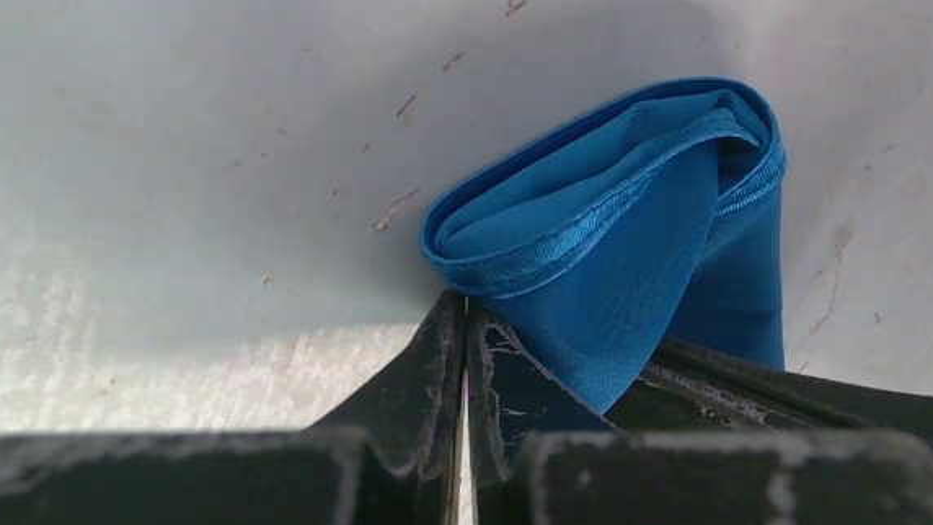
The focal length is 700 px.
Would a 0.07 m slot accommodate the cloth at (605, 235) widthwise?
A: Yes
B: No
A

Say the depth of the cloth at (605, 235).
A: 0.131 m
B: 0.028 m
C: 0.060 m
A

